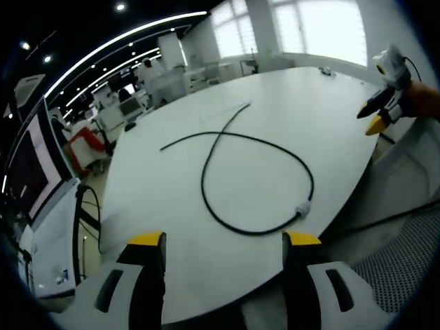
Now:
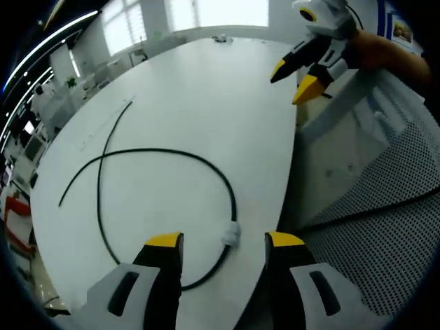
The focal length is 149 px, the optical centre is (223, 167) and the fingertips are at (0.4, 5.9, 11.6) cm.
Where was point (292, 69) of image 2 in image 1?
[372, 110]
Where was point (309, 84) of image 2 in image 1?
[376, 121]
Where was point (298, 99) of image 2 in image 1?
[369, 131]
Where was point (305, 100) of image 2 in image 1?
[373, 133]
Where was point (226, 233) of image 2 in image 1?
[301, 205]
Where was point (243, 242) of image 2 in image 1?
[308, 217]
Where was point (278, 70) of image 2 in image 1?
[362, 109]
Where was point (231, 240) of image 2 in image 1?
[303, 210]
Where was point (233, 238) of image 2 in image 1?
[305, 210]
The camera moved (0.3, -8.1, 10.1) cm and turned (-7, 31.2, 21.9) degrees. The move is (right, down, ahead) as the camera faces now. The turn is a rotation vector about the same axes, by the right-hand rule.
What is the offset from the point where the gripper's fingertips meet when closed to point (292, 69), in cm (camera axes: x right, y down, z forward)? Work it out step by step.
Same point in image 1: (372, 110)
Lens distortion: too large to triangulate
Depth ≈ 17.8 cm
Right of the camera ≈ 10.9 cm
Down from the camera ≈ -15.7 cm
From the fingertips = (right, down, depth) - fingertips = (10.9, -15.7, 17.8) - (0.4, 5.9, 11.6) = (10.5, -21.6, 6.2) cm
Between the fingers? no
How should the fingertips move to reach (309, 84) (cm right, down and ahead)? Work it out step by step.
Same point in image 1: (376, 121)
Lens distortion: too large to triangulate
Depth ≈ 14.0 cm
Right of the camera ≈ 10.6 cm
Down from the camera ≈ -10.3 cm
From the fingertips = (right, down, depth) - fingertips = (10.6, -10.3, 14.0) - (0.4, 5.9, 11.6) = (10.2, -16.2, 2.4) cm
Between the fingers? no
